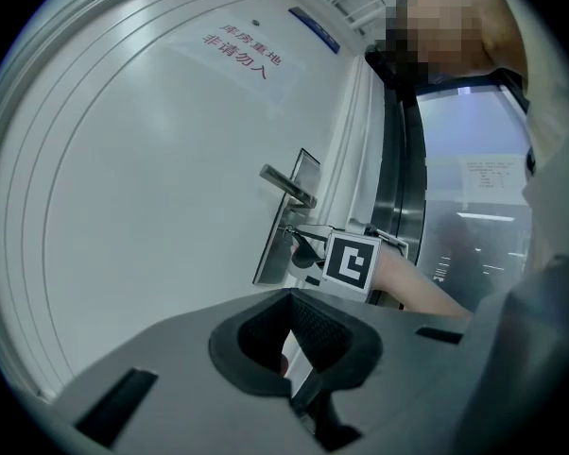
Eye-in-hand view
Q1. What distance separates the point at (x=200, y=297) from the lock plate at (x=276, y=241)?
A1. 189 millimeters.

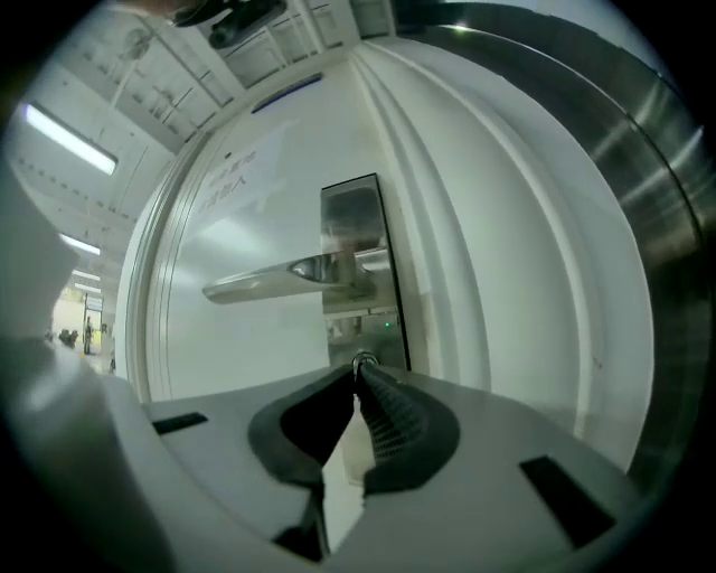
Q2. What distance separates the long steel lever handle at (x=280, y=275) from the brushed steel lock plate at (x=356, y=218)?
A2. 100 millimeters.

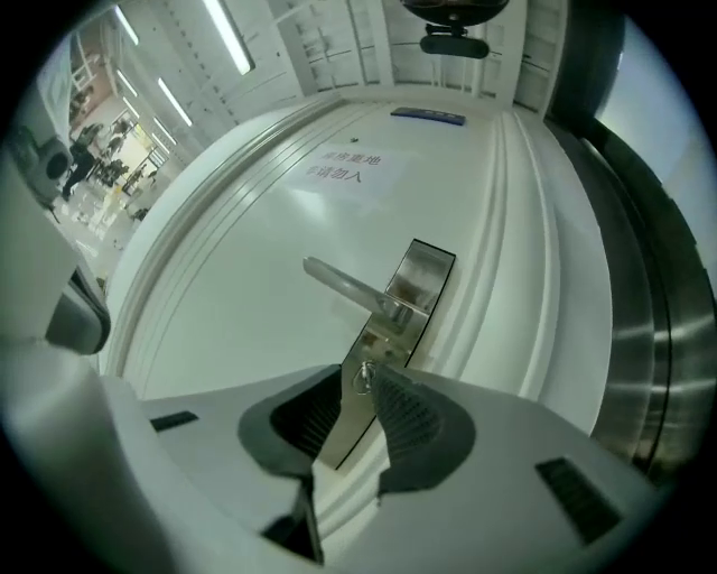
Q3. What distance separates the point at (x=412, y=261) from the point at (x=350, y=379)?
A3. 175 millimeters.

